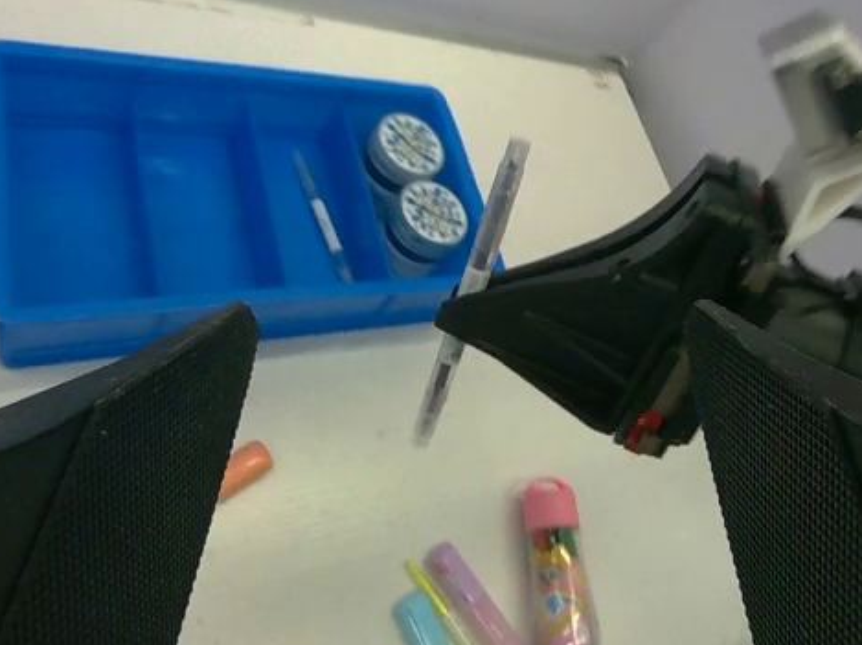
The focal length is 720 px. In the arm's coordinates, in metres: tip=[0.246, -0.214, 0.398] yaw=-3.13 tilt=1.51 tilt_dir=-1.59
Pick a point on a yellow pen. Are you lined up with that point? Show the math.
Yellow pen: pixel (419, 574)
Going straight down, the gripper lands at: (149, 630)
Error right in the picture: about 0.168 m
Error up in the picture: about 0.049 m
Picture right, in the arm's axes = (cos(yaw), sin(yaw)) = (cos(-3.13), sin(-3.13)) = (-1.000, -0.012)
Picture up, in the arm's axes = (-sin(yaw), cos(yaw)) = (0.012, -1.000)
Move = error right * picture right + error up * picture up = 0.168 * (-1.000, -0.012) + 0.049 * (0.012, -1.000) = (-0.167, -0.051) m
Goal = tip + move = (0.246, -0.214) + (-0.167, -0.051) = (0.079, -0.265) m
Length of the move = sqrt((-0.167)^2 + (-0.051)^2) = 0.175 m
Lined up (within 0.02 m)? 0.175 >= 0.02, so no
